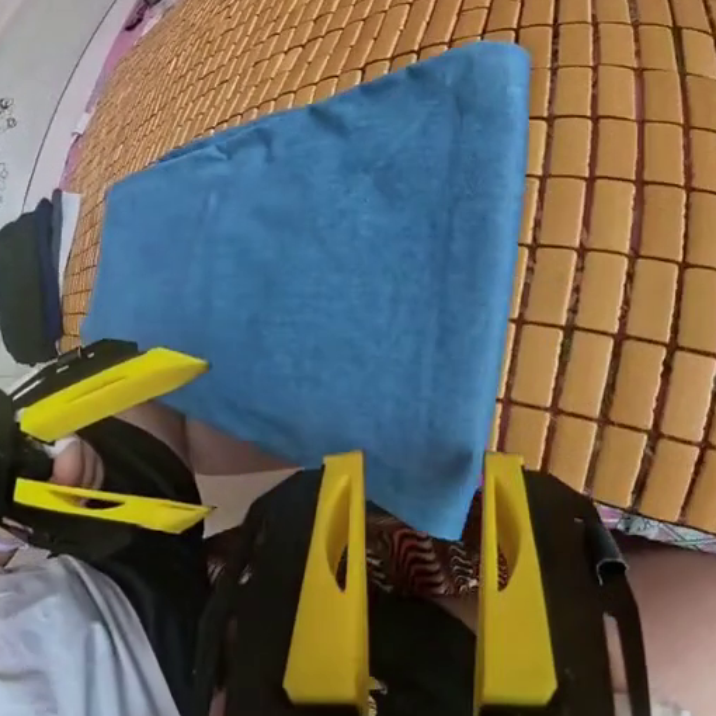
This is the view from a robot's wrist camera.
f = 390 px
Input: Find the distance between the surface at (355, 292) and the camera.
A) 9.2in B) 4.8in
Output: A
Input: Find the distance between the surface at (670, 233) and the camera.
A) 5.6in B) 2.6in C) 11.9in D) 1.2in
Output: A
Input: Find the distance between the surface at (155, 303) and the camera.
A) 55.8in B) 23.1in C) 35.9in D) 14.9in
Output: D
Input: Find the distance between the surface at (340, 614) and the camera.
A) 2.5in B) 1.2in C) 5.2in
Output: A
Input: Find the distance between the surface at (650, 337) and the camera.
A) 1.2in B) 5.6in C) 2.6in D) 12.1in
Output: B
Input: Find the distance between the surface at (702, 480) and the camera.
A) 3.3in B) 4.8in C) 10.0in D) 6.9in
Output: B
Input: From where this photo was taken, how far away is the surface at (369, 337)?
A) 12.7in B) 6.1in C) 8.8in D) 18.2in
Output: C
